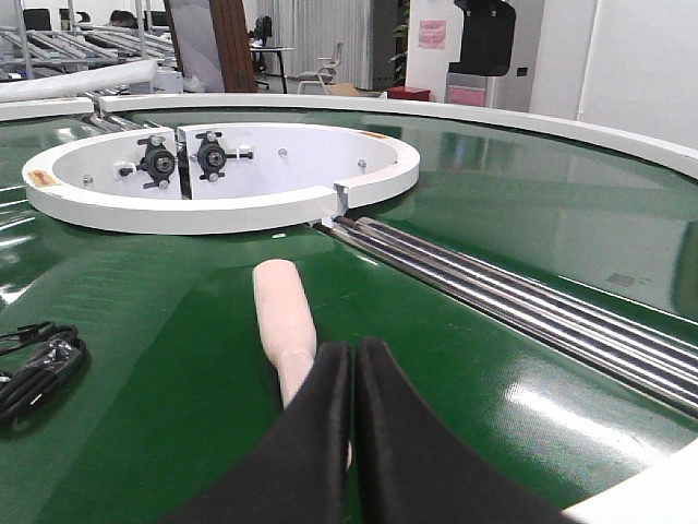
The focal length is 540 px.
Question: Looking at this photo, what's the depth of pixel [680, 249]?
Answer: I'd estimate 0.667 m.

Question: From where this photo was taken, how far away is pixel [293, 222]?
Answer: It's roughly 0.695 m from the lens.

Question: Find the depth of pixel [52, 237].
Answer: Pixel [52, 237] sits about 0.656 m away.

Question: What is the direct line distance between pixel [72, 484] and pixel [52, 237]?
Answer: Estimated: 0.421 m.

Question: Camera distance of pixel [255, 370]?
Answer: Roughly 0.418 m from the viewpoint.

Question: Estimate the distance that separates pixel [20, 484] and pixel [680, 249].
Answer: The distance is about 0.703 m.

